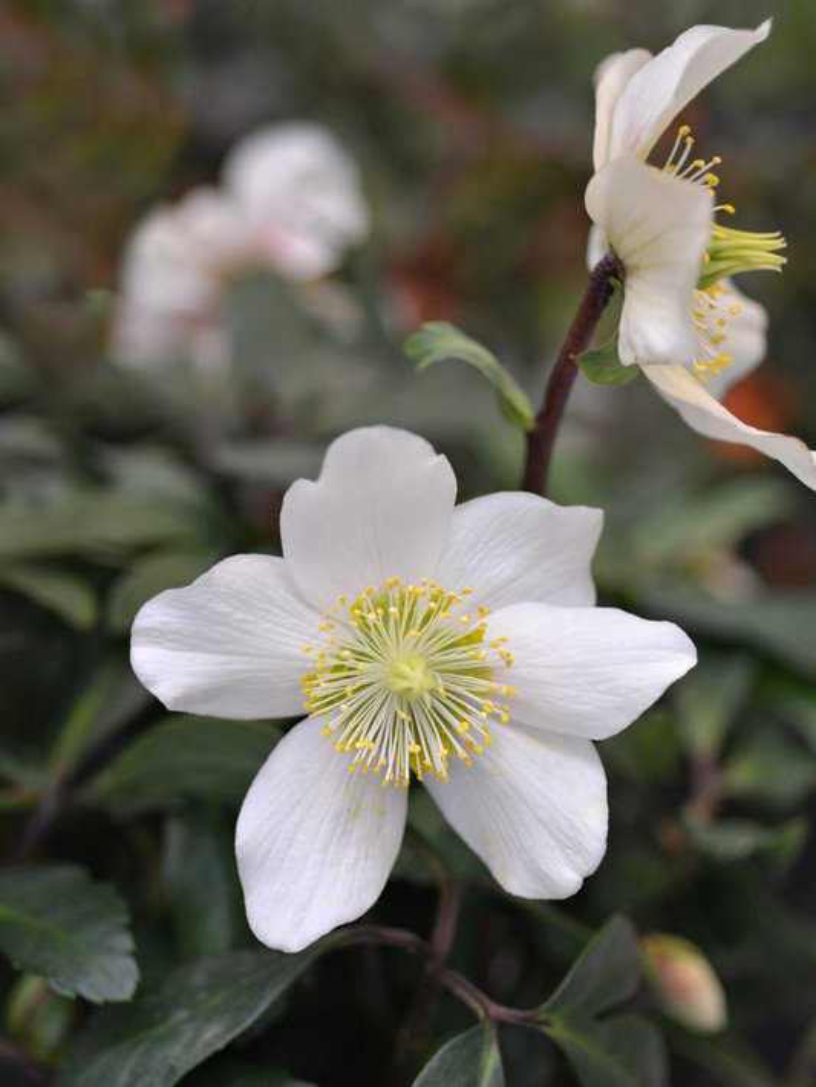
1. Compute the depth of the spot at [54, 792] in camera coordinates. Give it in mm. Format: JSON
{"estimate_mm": 242}
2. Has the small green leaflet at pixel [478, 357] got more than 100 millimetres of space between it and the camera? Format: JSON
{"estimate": true}
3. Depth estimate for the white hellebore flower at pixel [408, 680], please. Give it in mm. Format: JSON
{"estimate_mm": 209}
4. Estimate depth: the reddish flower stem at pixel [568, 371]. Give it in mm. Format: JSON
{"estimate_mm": 206}
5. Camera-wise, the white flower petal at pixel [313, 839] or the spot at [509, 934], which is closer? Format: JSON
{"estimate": "white flower petal at pixel [313, 839]"}
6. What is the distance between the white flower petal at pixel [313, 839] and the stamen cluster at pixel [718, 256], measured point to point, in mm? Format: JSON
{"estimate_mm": 88}
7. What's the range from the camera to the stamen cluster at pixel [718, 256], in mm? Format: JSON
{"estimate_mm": 201}
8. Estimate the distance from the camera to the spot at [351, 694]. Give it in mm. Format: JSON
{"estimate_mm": 210}
